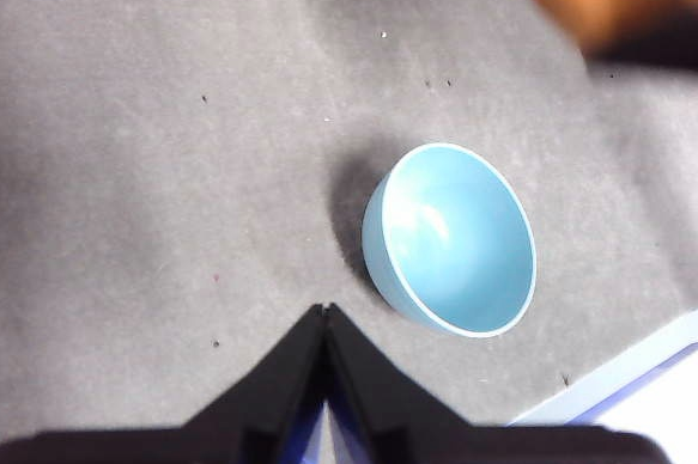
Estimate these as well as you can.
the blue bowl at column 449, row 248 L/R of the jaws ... right
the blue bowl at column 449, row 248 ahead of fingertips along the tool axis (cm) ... 24.5
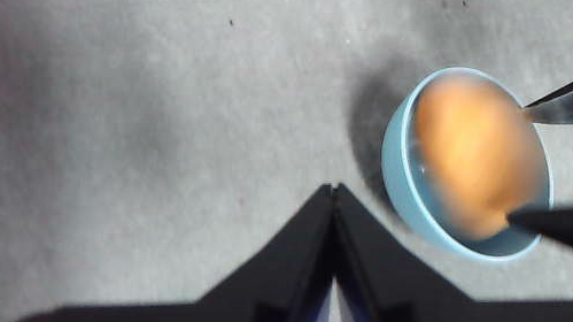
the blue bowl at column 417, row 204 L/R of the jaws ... right
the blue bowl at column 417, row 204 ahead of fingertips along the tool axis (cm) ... 14.9
